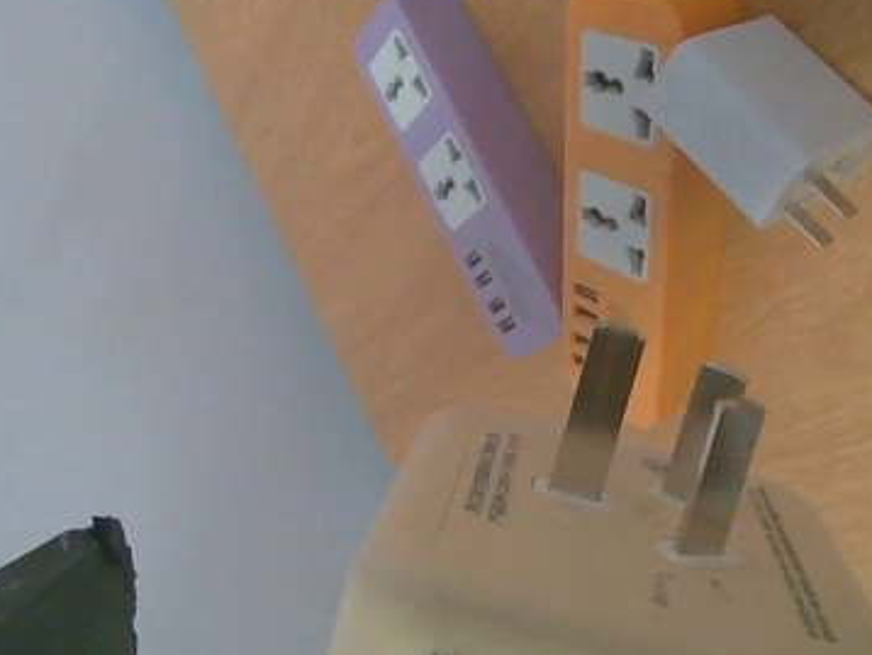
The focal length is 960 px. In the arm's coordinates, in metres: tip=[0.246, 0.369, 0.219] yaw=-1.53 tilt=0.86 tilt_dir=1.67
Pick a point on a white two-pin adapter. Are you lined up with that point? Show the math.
White two-pin adapter: at (588, 653)
Going straight down, the gripper lands at: (530, 590)
Gap right in the picture: about 0.012 m
Gap up in the picture: about 0.006 m (as if seen from straight overhead; perspective puts the point's pixel below the landing spot)
Picture right, in the arm's axes = (cos(yaw), sin(yaw)) = (cos(-1.53), sin(-1.53)) = (0.041, -0.999)
Picture up, in the arm's axes = (-sin(yaw), cos(yaw)) = (0.999, 0.041)
Move = gap right * picture right + gap up * picture up = 0.012 * (0.041, -0.999) + 0.006 * (0.999, 0.041) = (0.006, -0.012) m
Goal = tip + move = (0.246, 0.369) + (0.006, -0.012) = (0.252, 0.357) m
Length of the move = sqrt(0.006^2 + (-0.012)^2) = 0.013 m
Lined up (within 0.02 m)? 0.013 < 0.02, so yes
